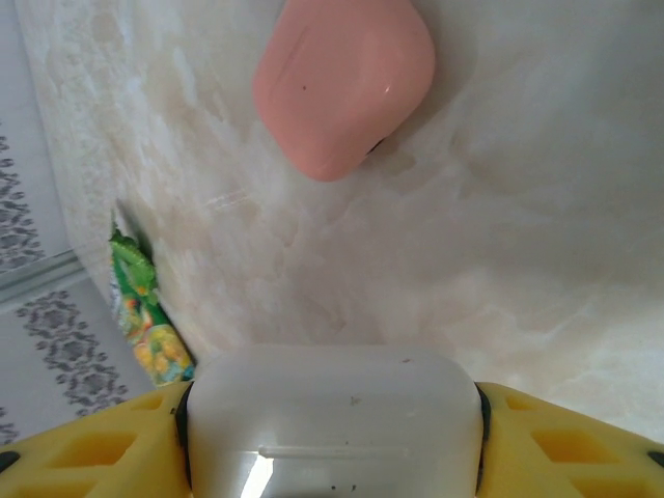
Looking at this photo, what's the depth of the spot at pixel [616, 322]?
0.099m
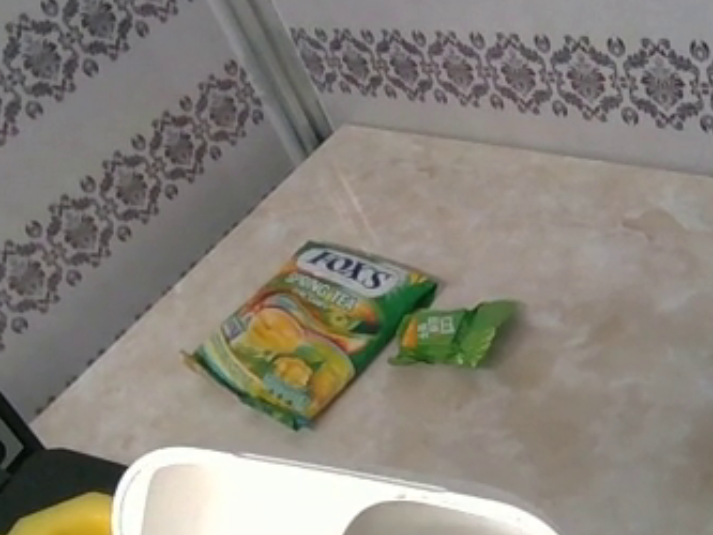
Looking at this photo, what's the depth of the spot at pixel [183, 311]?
0.715m
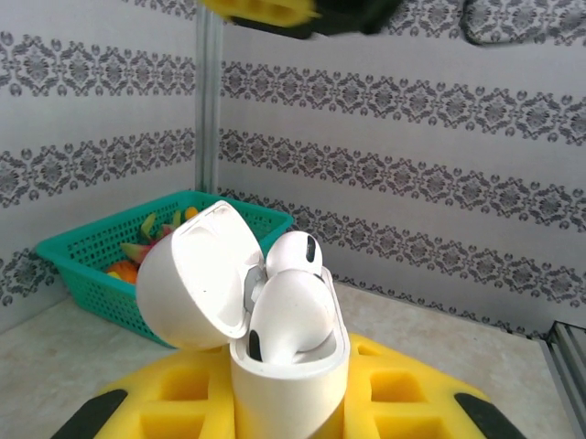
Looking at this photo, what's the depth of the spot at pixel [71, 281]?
0.497m
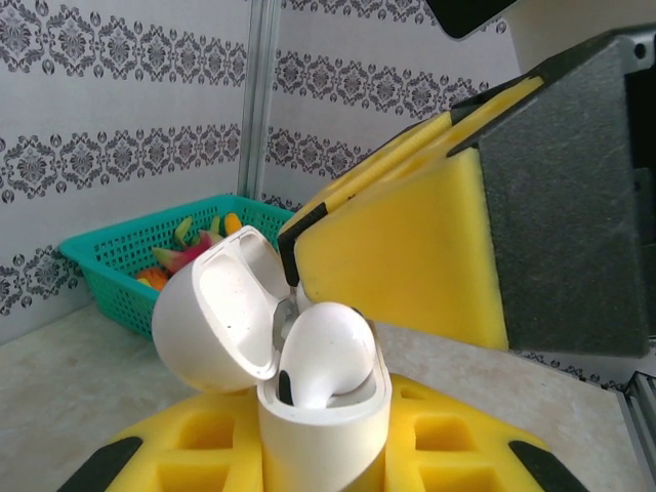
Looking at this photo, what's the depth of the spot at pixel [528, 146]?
0.065m
